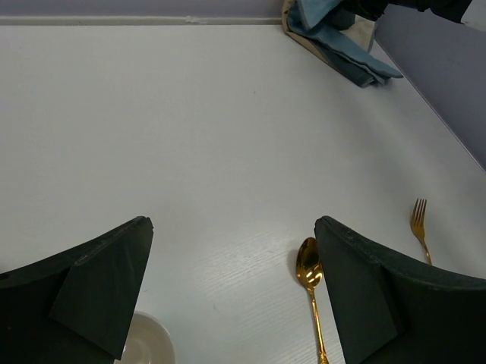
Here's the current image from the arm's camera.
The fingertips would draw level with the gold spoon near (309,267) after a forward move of 0.083 meters.
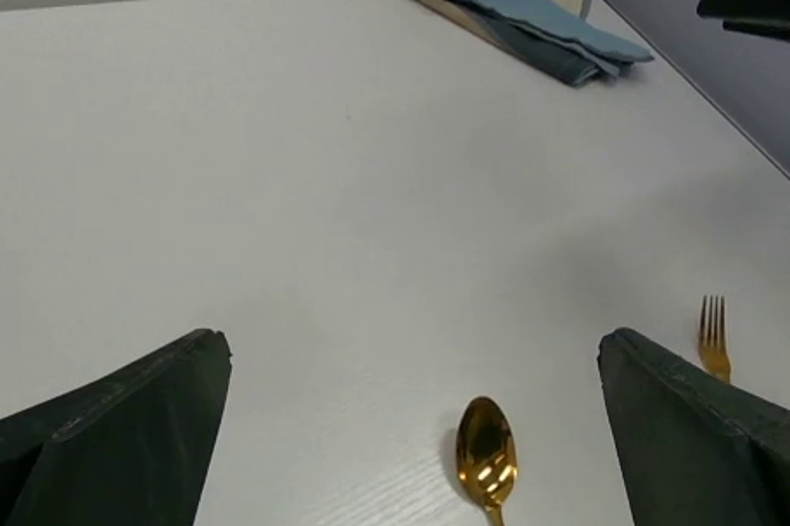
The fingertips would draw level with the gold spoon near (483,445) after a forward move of 0.098 meters.
